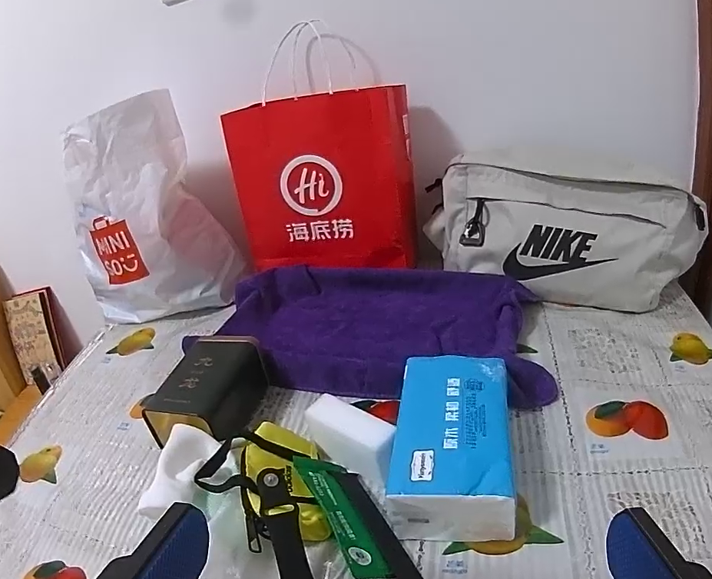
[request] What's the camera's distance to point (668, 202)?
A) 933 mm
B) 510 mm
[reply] B) 510 mm
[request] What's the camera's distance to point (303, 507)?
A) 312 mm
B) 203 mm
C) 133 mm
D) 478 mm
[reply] A) 312 mm
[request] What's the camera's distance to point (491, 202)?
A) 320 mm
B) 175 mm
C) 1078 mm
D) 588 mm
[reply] D) 588 mm
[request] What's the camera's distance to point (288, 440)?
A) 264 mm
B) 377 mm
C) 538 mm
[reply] B) 377 mm
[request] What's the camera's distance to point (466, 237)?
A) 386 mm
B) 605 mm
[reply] B) 605 mm
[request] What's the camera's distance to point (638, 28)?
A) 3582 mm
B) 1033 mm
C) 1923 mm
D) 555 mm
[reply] D) 555 mm
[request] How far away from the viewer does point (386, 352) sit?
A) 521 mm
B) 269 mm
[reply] A) 521 mm
